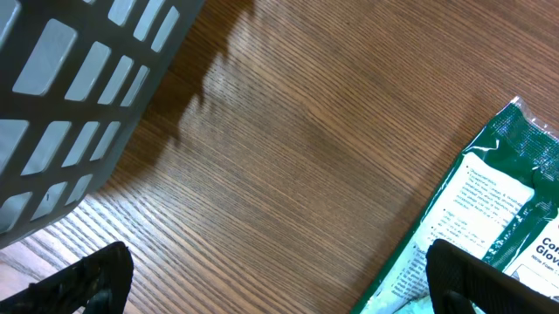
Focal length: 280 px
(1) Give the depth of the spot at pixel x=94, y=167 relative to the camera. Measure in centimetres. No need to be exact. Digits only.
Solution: 19
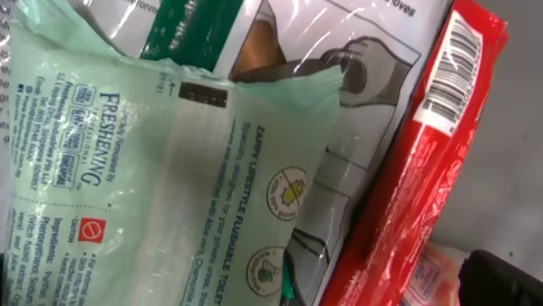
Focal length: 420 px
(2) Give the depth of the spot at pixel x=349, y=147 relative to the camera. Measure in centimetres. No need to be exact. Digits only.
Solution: 12
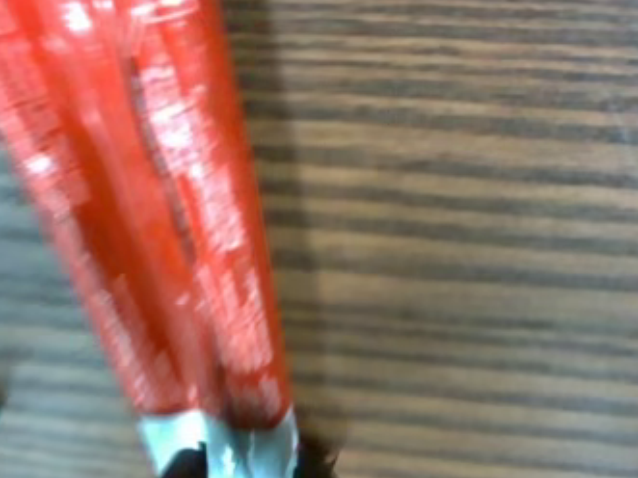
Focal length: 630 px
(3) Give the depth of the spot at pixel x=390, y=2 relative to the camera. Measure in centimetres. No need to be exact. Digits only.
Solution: 7
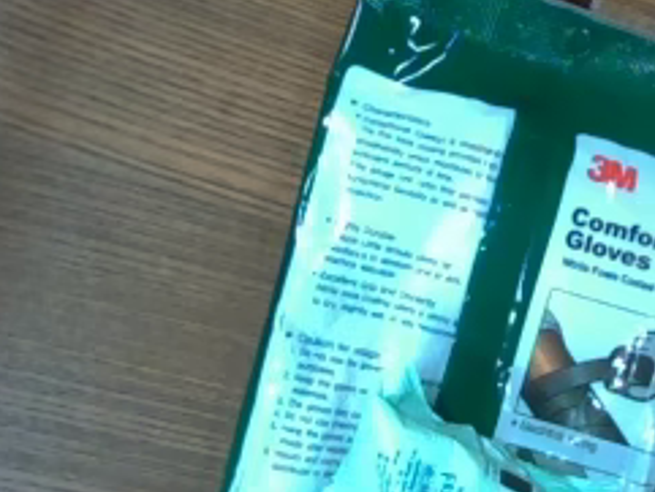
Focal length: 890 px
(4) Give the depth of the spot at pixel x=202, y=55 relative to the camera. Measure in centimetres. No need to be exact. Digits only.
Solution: 26
